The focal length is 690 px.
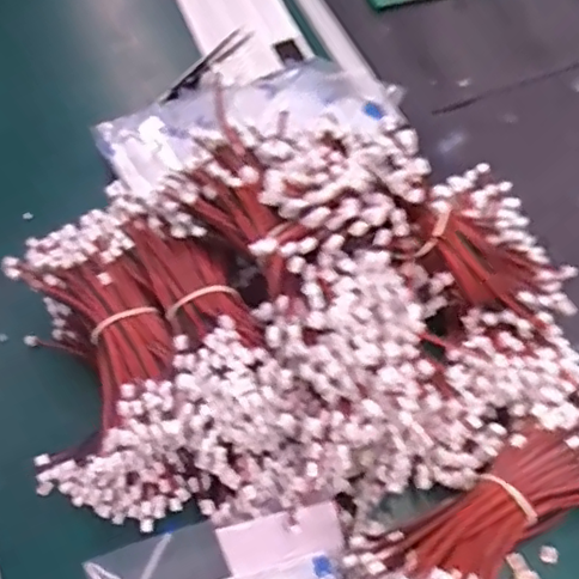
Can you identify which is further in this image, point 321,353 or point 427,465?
point 427,465

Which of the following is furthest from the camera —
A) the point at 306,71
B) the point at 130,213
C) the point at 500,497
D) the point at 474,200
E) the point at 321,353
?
the point at 306,71

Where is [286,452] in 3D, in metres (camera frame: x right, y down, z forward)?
(-0.002, 0.090, 0.372)

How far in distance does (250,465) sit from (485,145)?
0.308 m

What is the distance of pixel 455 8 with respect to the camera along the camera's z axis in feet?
1.994

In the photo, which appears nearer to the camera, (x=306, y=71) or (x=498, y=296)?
(x=498, y=296)

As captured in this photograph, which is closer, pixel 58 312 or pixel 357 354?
pixel 357 354

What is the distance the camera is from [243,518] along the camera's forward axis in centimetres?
37.4

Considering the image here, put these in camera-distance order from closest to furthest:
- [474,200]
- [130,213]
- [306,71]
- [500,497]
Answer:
[500,497], [130,213], [474,200], [306,71]

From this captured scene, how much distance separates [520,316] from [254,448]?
0.173 meters

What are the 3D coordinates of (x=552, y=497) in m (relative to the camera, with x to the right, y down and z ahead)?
(0.140, 0.112, 0.376)

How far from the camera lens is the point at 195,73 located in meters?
0.572

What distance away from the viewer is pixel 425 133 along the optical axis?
53.9 centimetres

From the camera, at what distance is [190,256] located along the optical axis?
40.3cm

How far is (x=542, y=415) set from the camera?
0.391m

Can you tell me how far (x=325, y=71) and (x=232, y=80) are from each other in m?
0.076

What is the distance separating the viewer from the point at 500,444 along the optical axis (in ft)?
1.314

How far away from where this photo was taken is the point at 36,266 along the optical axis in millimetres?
405

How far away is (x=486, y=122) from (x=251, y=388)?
0.317 metres

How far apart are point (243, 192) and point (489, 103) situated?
27.7 cm

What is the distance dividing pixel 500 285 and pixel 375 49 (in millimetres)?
273

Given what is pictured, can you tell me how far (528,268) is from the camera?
0.415 meters

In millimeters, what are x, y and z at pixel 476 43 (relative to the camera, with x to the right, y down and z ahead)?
(150, -198, 582)
